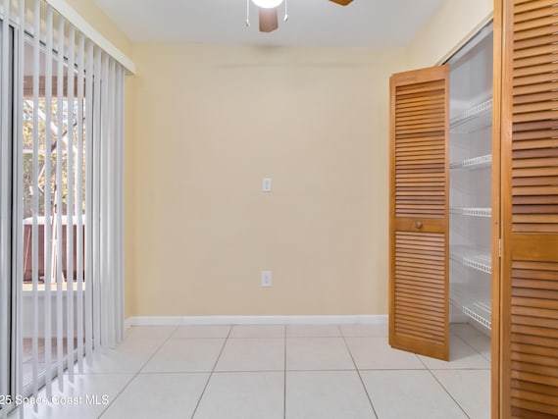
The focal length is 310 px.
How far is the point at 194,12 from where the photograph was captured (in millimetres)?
2211

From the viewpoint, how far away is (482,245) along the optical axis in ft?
8.25

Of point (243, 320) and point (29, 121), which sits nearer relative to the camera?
point (29, 121)

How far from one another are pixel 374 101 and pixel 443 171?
3.09 ft

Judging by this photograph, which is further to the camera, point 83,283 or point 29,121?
point 83,283

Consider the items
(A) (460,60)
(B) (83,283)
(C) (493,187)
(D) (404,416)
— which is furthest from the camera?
(A) (460,60)

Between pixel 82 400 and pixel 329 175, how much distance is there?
221cm

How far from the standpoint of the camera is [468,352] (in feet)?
7.07

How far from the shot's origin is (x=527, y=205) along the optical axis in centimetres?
118

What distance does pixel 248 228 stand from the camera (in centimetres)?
268

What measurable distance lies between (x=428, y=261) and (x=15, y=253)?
2.35 m

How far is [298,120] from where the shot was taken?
265cm

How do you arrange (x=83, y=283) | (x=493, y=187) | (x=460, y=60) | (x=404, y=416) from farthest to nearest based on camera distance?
(x=460, y=60) → (x=83, y=283) → (x=404, y=416) → (x=493, y=187)

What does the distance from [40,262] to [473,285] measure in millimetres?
3034

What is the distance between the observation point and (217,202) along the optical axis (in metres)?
2.68

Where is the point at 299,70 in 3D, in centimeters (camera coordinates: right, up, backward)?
(18, 119, -264)

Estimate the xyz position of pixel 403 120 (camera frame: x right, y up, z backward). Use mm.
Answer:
(888, 635, -2178)

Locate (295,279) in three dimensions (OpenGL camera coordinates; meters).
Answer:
(0.15, -0.60, -2.68)

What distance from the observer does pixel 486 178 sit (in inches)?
98.8

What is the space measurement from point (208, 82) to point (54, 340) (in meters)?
2.18

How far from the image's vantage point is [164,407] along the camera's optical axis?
64.0 inches

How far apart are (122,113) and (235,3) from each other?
1.13m

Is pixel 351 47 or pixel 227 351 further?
pixel 351 47
